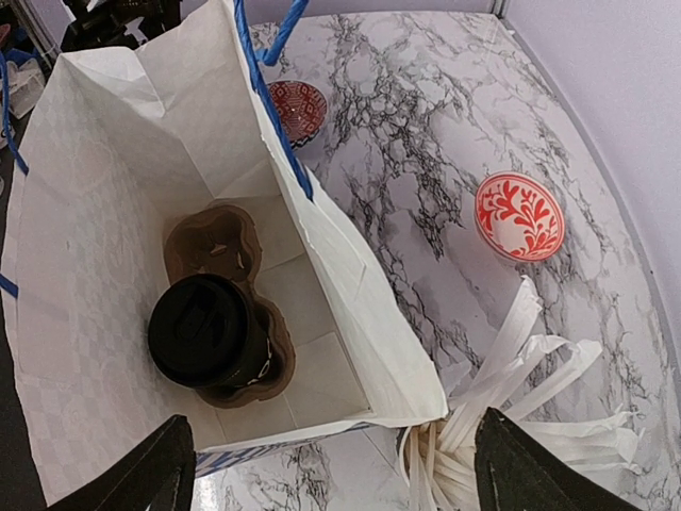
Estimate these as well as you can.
| sideways and up-down fingertip shift to the paper bag located at (160,130) (centimetres; positive means right and down) | -13.6, -6.2 |
| L/R offset from the gripper to the black lid located at (199,318) (centimetres; use signs: + is right) | -9.6 |
| the black lid located at (199,318) forward separation from the fingertips along the gripper's pointing direction (centimetres) | 14.5 |
| fingertips to the paper bag located at (160,130) along approach axis (centimetres) | 21.4 |
